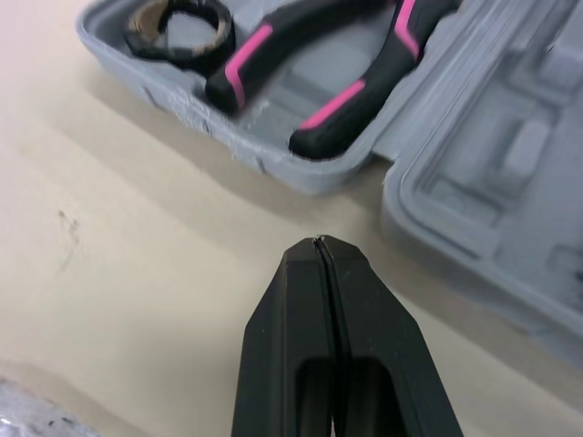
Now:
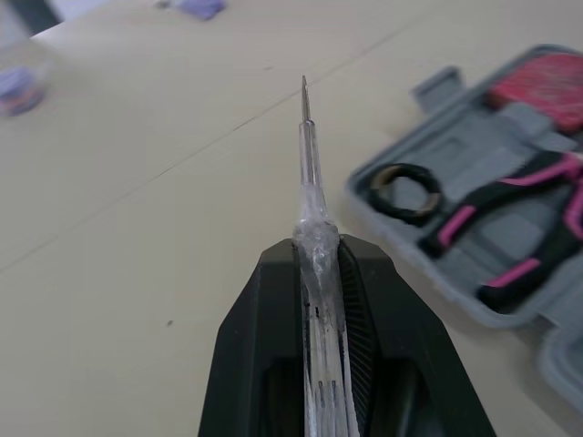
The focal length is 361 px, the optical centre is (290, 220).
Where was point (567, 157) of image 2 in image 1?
out of view
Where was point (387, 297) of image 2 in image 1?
on the gripper
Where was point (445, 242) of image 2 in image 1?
[235, 77]
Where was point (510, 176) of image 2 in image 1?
out of view
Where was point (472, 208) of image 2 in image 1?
[269, 28]
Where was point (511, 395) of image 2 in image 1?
hidden
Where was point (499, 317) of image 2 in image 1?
[316, 166]
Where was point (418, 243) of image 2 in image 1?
[197, 92]
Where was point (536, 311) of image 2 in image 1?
[368, 148]
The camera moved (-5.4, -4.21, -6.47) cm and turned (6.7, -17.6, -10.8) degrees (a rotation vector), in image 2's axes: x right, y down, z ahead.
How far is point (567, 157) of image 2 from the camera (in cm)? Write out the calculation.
Match in image 1: out of view, so can't triangulate
Estimated depth ≈ 20.0 cm
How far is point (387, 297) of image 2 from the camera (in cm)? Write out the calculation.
Match in image 1: it moves with the camera, so can't triangulate
Estimated depth ≈ 6.9 cm
